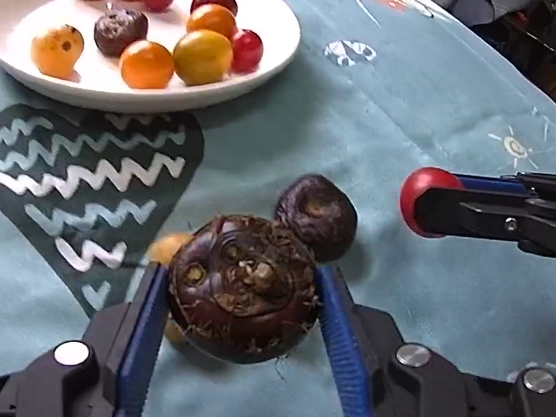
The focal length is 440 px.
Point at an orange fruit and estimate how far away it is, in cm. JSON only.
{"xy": [144, 64], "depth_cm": 26.2}
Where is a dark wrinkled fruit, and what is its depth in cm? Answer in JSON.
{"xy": [242, 281], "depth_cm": 10.6}
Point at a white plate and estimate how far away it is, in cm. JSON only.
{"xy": [42, 0], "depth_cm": 34.2}
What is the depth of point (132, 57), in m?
0.26
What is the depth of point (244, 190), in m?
0.24
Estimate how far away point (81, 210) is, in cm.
21.5
